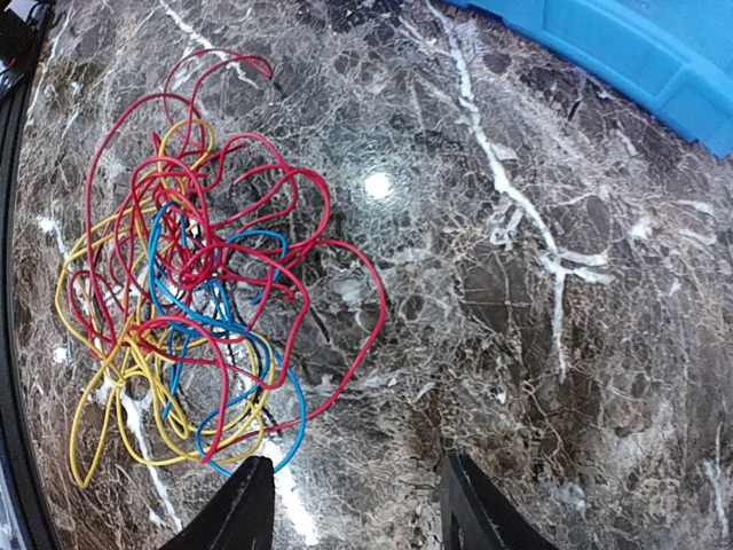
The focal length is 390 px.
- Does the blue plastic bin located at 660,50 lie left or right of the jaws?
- right
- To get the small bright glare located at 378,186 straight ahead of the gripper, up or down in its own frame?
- up
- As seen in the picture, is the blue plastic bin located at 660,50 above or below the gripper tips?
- above
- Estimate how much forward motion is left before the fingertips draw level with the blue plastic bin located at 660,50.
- 7.9 cm
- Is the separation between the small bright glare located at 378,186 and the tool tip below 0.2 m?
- yes
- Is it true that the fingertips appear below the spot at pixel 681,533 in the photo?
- no
